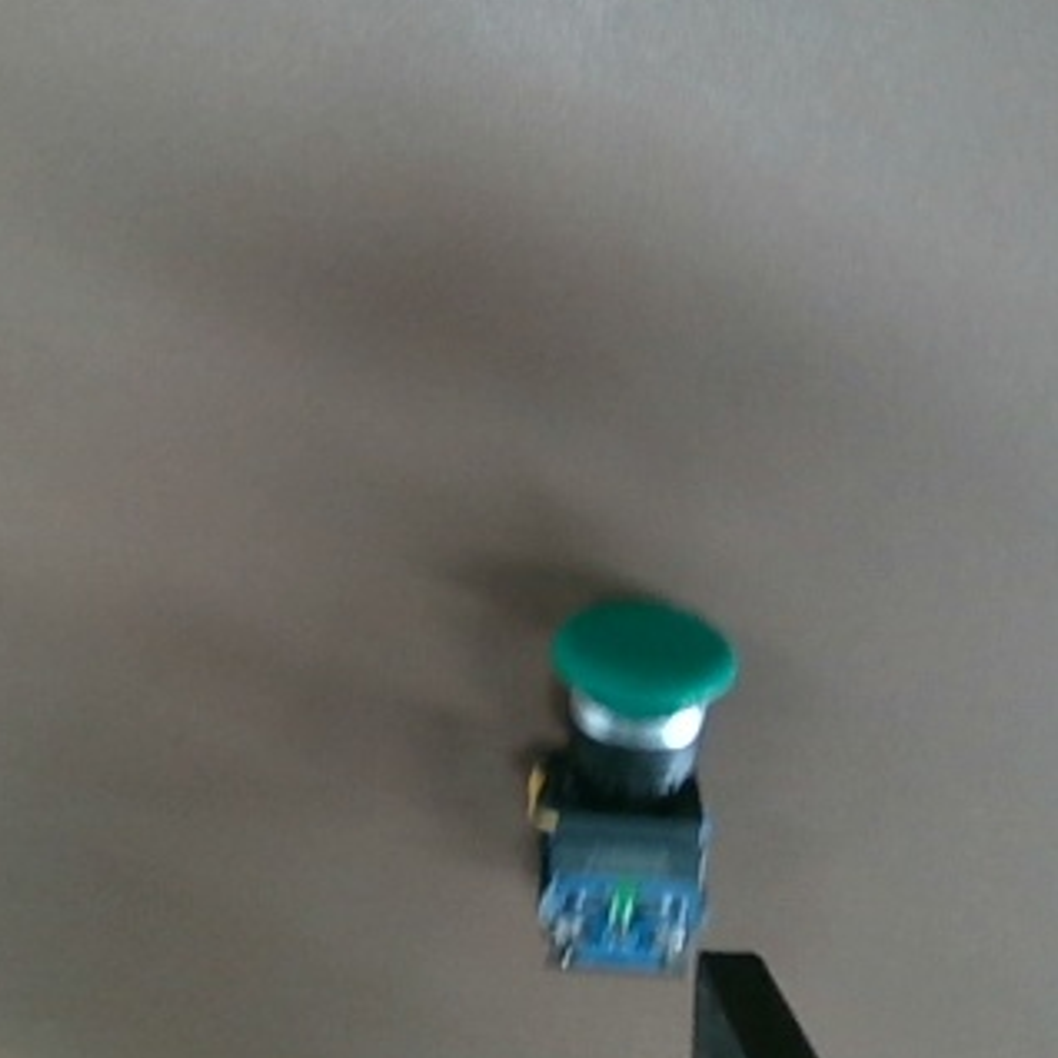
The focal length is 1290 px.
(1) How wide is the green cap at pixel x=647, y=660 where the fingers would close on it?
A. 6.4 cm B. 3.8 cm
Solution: B.
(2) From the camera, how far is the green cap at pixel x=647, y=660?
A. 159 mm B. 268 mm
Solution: B.
